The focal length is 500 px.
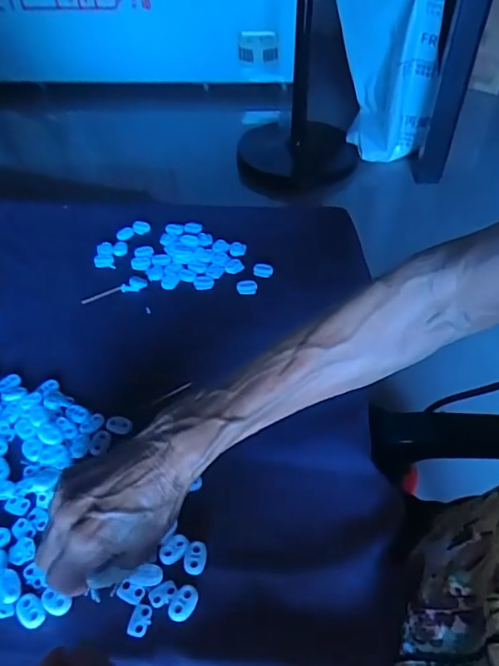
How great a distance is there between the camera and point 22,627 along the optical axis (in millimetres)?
322

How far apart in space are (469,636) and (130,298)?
1.362ft

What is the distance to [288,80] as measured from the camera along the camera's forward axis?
6.872ft

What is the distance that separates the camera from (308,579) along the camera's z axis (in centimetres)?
33.9

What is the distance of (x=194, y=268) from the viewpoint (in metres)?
0.57

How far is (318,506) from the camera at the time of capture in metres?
0.38

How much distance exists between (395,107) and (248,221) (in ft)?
3.77

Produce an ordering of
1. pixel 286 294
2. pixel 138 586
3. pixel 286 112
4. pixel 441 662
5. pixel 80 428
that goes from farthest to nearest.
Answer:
pixel 286 112, pixel 286 294, pixel 80 428, pixel 138 586, pixel 441 662

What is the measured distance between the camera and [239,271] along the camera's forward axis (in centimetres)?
56.5

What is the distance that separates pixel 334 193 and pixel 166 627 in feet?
5.00

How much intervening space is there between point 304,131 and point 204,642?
5.322 ft

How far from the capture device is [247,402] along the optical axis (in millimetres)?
324

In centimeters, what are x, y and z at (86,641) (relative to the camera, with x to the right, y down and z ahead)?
(-10.3, 19.5, 31.7)

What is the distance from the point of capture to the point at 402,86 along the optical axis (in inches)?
58.97

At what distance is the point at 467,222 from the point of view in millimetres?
1908

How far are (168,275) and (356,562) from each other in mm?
352

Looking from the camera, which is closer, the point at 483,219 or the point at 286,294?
the point at 286,294

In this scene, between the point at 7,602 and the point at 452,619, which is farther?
the point at 7,602

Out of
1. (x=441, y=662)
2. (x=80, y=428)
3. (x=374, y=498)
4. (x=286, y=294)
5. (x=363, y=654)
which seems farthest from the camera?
(x=286, y=294)

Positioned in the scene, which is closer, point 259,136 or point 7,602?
point 7,602

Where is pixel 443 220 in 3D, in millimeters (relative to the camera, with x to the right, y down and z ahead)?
(720, -418, 1857)

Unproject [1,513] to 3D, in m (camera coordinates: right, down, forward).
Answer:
(-0.185, 0.134, 0.374)

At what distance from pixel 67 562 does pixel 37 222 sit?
46.8cm
